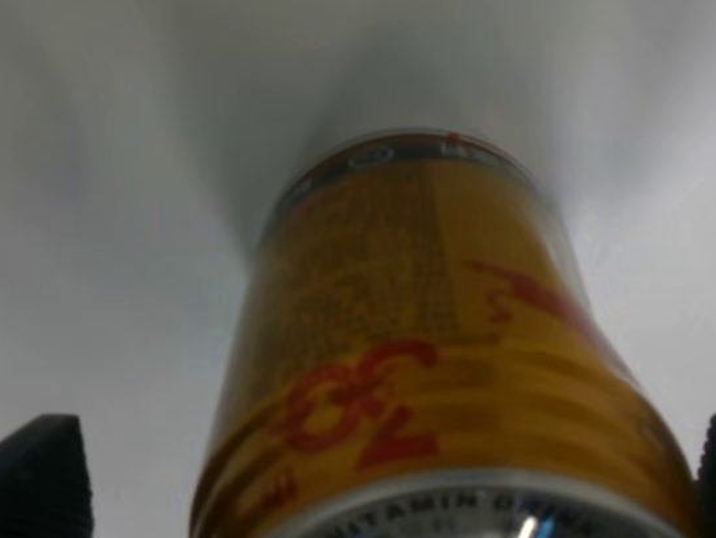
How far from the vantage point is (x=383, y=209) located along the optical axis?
12.0 centimetres

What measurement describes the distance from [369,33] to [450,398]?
0.275ft

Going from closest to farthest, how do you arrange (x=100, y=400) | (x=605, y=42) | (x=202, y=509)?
1. (x=202, y=509)
2. (x=605, y=42)
3. (x=100, y=400)

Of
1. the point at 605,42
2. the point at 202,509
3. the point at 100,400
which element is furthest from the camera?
the point at 100,400

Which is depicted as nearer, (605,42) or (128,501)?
(605,42)

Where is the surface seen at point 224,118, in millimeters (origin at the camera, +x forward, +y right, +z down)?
(151, -25, -28)

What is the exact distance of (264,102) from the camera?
150 mm

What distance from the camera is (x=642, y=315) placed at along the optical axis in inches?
6.81

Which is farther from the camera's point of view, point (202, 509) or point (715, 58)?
point (715, 58)

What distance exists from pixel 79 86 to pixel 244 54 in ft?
0.100

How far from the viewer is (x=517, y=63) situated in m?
0.147

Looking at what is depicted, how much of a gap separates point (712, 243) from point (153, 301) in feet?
0.382

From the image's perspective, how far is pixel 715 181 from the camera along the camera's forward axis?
0.159 m

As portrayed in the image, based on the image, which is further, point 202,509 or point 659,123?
point 659,123

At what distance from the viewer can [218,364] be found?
0.579 feet

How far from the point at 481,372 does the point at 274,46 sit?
0.084 meters

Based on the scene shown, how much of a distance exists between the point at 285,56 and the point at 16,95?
0.049m

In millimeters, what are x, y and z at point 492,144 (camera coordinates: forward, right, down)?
(154, 26, -24)

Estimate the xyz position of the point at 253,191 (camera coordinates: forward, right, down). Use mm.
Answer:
(158, -20, -15)

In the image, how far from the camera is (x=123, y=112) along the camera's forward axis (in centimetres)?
15.0

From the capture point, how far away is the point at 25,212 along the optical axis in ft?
0.522

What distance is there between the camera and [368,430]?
0.265 ft

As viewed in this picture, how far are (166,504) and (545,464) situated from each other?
0.139 m
